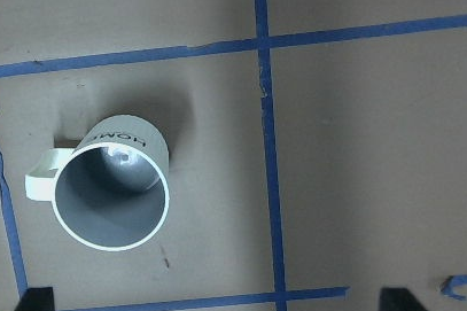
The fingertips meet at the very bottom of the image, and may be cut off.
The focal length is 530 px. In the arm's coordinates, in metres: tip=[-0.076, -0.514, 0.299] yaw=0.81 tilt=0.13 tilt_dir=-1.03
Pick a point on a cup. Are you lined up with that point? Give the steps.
Cup: pixel (110, 193)
Going straight down, the gripper lands at: (197, 97)
Error right in the picture ≈ -0.076 m
Error up in the picture ≈ -0.084 m
Picture right, in the arm's axes = (cos(yaw), sin(yaw)) = (cos(0.81), sin(0.81)) = (0.689, 0.724)
Picture up, in the arm's axes = (-sin(yaw), cos(yaw)) = (-0.724, 0.689)
Move = error right × picture right + error up × picture up = -0.076 × (0.689, 0.724) + (-0.084) × (-0.724, 0.689) = (0.008, -0.113) m
New position = tip + move = (-0.076, -0.514) + (0.008, -0.113) = (-0.068, -0.627) m
Distance to move = √(0.008² + (-0.113)²) = 0.113 m
Lined up (within 0.02 m)? 0.113 ≥ 0.02, so no
